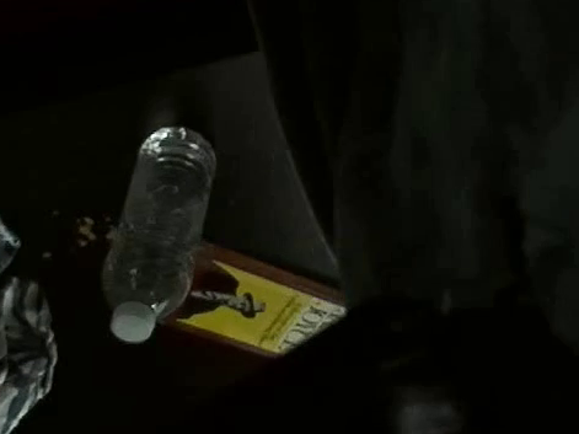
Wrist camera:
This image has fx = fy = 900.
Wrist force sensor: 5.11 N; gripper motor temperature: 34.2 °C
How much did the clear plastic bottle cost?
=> I can't tell the bottle's price from the photo.
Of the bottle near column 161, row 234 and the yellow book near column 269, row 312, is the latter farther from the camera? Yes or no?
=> yes
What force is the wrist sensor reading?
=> The wrist force sensor reads 5.11 N.
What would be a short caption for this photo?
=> Clear bottle and yellow-fronted item in the dark
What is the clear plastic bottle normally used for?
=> Holding drinks such as water
